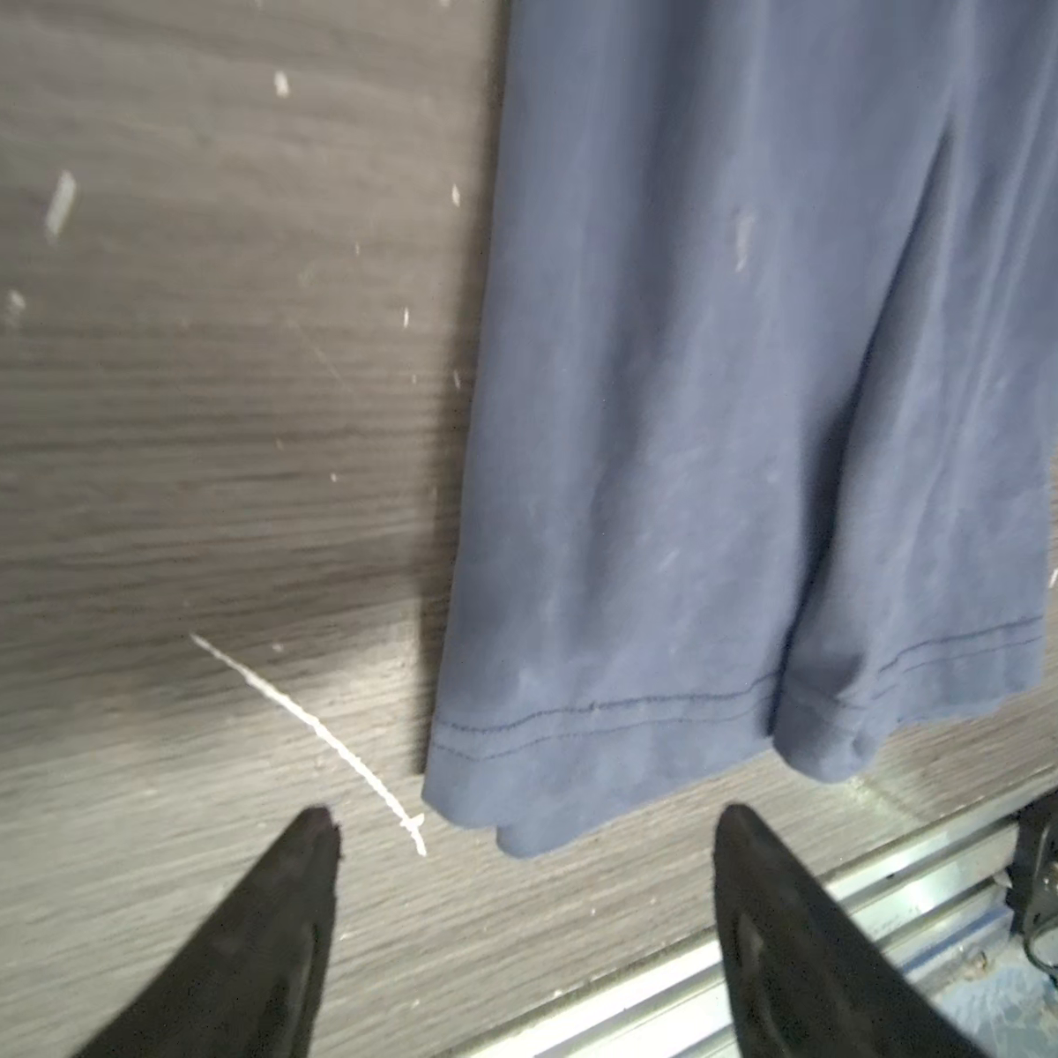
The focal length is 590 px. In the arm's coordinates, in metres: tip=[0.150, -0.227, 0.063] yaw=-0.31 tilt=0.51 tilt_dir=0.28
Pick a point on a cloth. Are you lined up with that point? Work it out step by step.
Cloth: at (794, 211)
Going straight down, the gripper lands at: (410, 693)
Offset right in the image ≈ 0.097 m
Offset up in the image ≈ 0.109 m
Image right, in the arm's axes = (cos(yaw), sin(yaw)) = (cos(-0.31), sin(-0.31)) = (0.952, -0.305)
Image up, in the arm's axes = (-sin(yaw), cos(yaw)) = (0.305, 0.952)
Move = offset right × image right + offset up × image up = 0.097 × (0.952, -0.305) + 0.109 × (0.305, 0.952) = (0.126, 0.074) m
Target = tip + move = (0.150, -0.227) + (0.126, 0.074) = (0.276, -0.153) m
Distance to move = √(0.126² + 0.074²) = 0.146 m
Lined up (within 0.02 m)? 0.146 ≥ 0.02, so no
